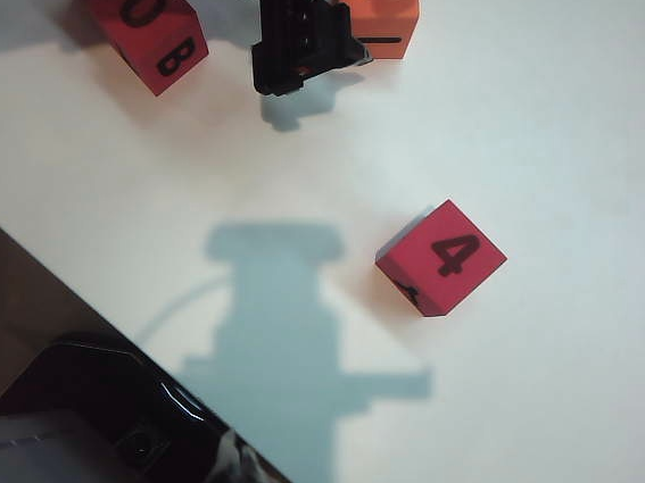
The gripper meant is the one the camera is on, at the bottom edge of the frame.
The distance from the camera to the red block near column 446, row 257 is 0.31 metres.
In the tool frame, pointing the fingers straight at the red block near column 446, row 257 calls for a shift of 0.10 metres to the right and 0.08 metres down.
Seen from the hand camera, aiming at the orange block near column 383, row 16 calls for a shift up.
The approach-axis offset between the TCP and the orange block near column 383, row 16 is 0.30 metres.
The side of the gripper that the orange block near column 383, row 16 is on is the right.
